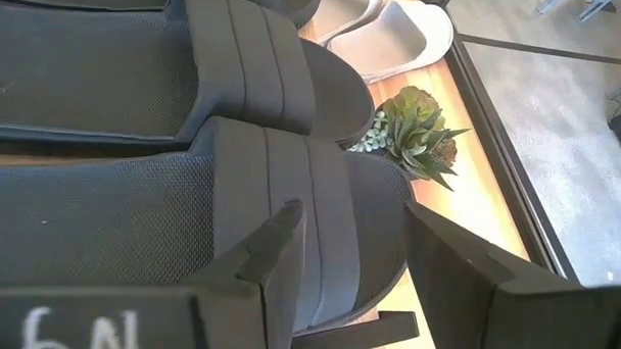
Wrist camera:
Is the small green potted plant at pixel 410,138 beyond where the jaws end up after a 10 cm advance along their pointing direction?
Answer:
Yes.
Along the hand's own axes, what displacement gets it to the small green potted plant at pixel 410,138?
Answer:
Right 0.075 m; down 0.039 m; forward 0.230 m.
